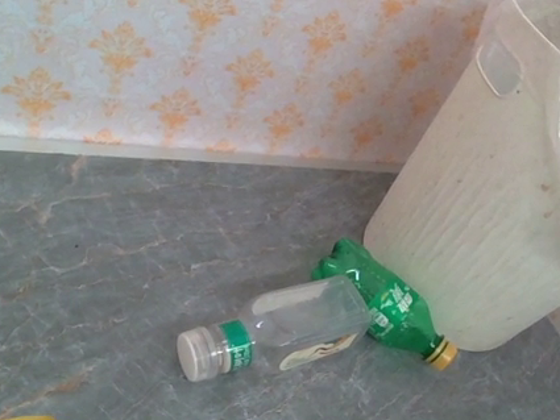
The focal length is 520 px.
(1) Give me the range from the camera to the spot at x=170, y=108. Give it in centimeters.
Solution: 59.7cm
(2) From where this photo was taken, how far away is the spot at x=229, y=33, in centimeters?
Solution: 55.8cm
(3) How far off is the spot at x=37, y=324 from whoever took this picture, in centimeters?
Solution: 39.3cm
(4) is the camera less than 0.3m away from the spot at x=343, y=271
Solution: no
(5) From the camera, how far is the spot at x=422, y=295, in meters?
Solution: 0.529m
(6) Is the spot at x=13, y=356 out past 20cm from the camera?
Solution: yes
